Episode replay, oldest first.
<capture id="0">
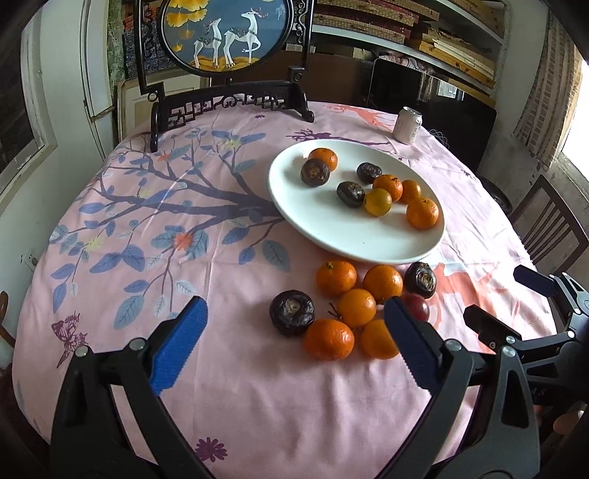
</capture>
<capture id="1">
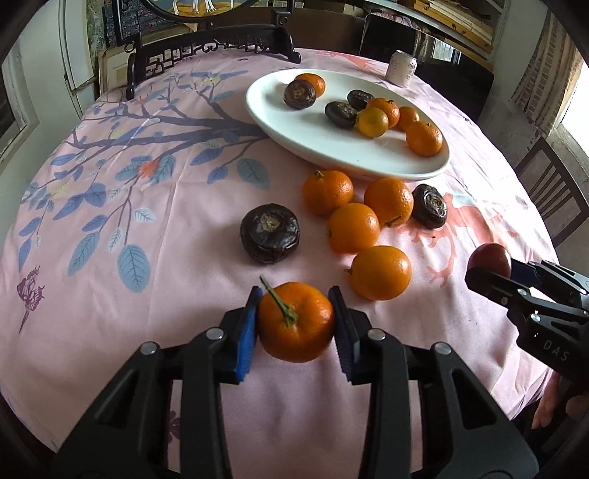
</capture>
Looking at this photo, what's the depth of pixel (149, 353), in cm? 6.0cm.
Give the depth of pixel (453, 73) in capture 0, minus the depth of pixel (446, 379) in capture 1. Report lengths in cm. 82.9cm.
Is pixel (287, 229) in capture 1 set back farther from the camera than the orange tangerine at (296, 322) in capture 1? Yes.
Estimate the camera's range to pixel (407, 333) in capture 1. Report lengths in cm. 12.9cm.
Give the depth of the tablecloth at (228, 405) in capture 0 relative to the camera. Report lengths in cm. 13.5cm.
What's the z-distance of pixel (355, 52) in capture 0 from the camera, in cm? 92.2cm.
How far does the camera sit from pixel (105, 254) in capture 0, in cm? 21.0cm.
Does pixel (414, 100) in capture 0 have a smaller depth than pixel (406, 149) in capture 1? No.
